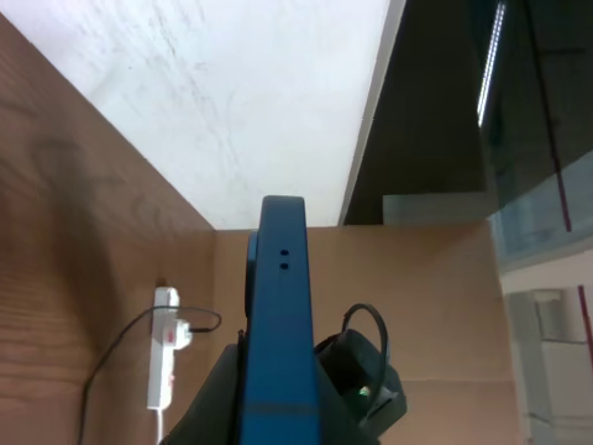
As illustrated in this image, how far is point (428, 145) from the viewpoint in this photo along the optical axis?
3.588ft

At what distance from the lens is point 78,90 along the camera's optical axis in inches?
18.61

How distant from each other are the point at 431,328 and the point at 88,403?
0.828 meters

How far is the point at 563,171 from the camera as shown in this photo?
9.522ft

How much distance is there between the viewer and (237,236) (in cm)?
118.1

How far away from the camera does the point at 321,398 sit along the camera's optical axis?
0.067m

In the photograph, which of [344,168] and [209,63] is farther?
[344,168]

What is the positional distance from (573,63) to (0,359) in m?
3.758

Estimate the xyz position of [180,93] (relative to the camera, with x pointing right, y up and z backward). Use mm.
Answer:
(-143, 159, -486)

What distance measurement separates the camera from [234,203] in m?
0.934

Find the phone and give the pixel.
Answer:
(281, 323)

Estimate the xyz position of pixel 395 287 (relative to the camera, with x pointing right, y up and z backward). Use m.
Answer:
(0.262, -0.172, -1.085)

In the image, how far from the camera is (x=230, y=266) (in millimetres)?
1158

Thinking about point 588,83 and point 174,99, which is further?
point 588,83

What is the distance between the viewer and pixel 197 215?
99.6 cm

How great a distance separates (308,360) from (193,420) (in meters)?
0.021

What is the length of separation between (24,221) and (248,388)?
0.408 metres

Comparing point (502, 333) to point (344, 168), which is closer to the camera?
point (344, 168)
